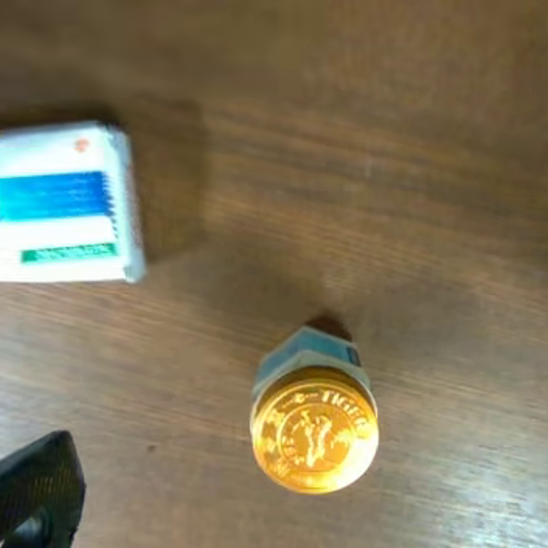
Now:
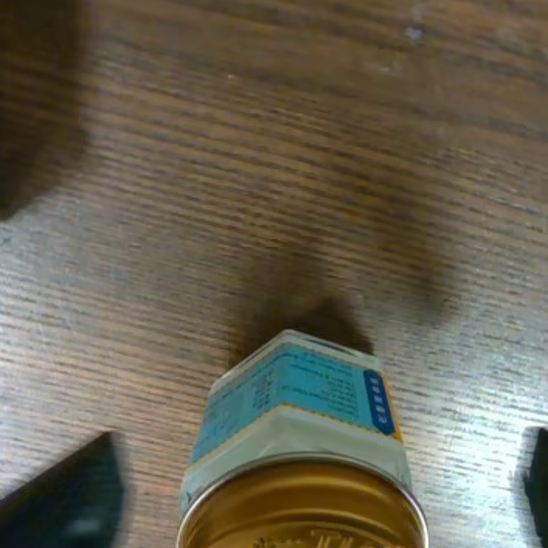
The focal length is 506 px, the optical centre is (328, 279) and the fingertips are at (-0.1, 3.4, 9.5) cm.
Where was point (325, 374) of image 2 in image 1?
[326, 343]
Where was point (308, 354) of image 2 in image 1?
[316, 336]
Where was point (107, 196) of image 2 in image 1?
[212, 252]
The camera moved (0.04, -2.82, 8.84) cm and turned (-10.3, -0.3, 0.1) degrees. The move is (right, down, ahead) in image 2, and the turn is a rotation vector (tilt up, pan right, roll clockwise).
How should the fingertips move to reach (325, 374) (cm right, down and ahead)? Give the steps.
In image 1: (326, 343)
Lens distortion: small
With the camera's turn undone = (326, 343) rotated by (10.3, 0.3, -0.1) degrees = (329, 252)
Disparity in y = 252 - 374 = -122 px
Pixels from centre = 252 - 279 = -27 px
Depth = (focal length · move down - pixels from centre · move ahead) / disparity = (506 · (-2.82) - (-27) · 8.84) / (-122) = (-1426.92 - (-238.68)) / (-122) = -1188.24 / (-122) = 9.7 cm
Right of the camera = (x - centre x) · depth / focal length = (325 - 328) · 9.7 / 506 = -0.1 cm
Down from the camera = (y - centre y) · depth / focal length = (374 - 279) · 9.7 / 506 = 1.8 cm
From the fingertips = (right, down, depth) - fingertips = (-0.1, 1.8, 9.7) - (-0.1, 3.4, 9.5) = (0.0, -1.6, 0.2) cm
Between the fingers? maybe
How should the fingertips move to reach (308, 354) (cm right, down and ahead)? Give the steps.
In image 1: (316, 336)
Lens distortion: small
With the camera's turn undone = (316, 336) rotated by (10.3, 0.3, -0.1) degrees = (319, 245)
Disparity in y = 245 - 354 = -109 px
Pixels from centre = 245 - 279 = -34 px
Depth = (focal length · move down - pixels from centre · move ahead) / disparity = (506 · (-2.82) - (-34) · 8.84) / (-109) = (-1426.92 - (-300.56)) / (-109) = -1126.36 / (-109) = 10.3 cm
Right of the camera = (x - centre x) · depth / focal length = (308 - 328) · 10.3 / 506 = -0.4 cm
Down from the camera = (y - centre y) · depth / focal length = (354 - 279) · 10.3 / 506 = 1.5 cm
From the fingertips = (right, down, depth) - fingertips = (-0.4, 1.5, 10.3) - (-0.1, 3.4, 9.5) = (-0.3, -1.9, 0.8) cm
Between the fingers? no
